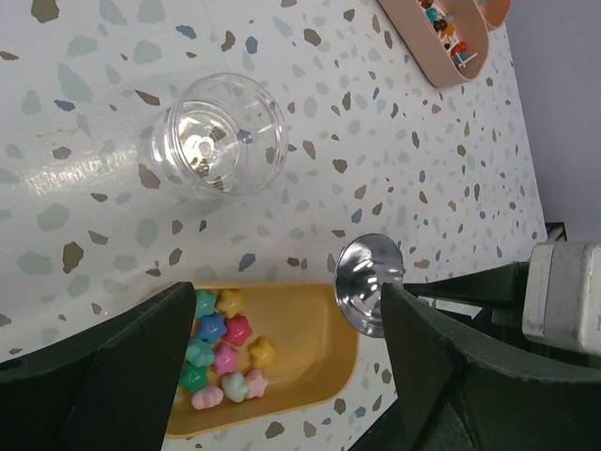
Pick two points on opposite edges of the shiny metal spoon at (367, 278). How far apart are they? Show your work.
Actual size ≈ 6.8 cm
Opposite edges: (351, 323), (384, 236)
Size in the image = √((384 - 351)² + (323 - 236)²) = 93 px
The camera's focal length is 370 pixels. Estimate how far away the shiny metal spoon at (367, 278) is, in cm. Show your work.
Depth = focal length · actual size / size in the image = 370 · 6.8 / 93 = 27.1 cm
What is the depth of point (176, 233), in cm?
28.1
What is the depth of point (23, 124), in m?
0.227
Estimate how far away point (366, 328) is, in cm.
27.2
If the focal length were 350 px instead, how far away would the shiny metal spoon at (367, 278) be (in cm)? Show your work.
Depth = focal length · actual size / size in the image = 350 · 6.8 / 93 = 25.6 cm
